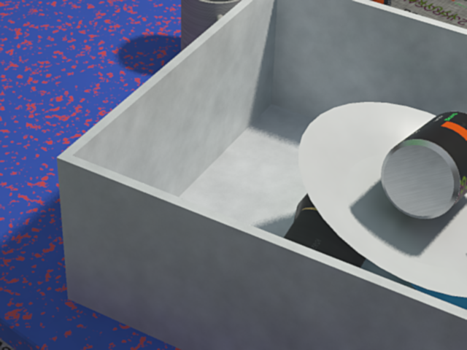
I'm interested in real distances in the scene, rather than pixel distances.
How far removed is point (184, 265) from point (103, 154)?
138 millimetres

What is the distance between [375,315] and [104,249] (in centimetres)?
26.7

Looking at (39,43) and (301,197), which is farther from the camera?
(39,43)

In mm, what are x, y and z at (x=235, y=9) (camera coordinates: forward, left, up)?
(1261, -2, 174)

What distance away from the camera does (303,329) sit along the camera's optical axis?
3.299ft

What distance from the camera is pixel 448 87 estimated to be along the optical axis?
1279mm

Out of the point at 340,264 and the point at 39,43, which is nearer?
the point at 340,264

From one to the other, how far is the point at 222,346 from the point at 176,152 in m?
0.24

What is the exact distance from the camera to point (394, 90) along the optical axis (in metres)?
1.32

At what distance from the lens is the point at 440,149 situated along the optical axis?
1051 millimetres

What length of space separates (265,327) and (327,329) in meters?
0.06

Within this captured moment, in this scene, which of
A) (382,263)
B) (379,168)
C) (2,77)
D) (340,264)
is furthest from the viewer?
(2,77)

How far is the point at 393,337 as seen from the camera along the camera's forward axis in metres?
0.95

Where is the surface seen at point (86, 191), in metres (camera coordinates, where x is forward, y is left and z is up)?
(1.054, 0.129, -0.014)

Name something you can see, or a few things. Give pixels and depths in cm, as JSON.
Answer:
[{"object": "can", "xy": [428, 168], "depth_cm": 105.8}]

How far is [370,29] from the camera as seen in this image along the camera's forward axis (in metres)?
1.29

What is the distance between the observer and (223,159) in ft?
4.37

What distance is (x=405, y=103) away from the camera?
4.329 feet
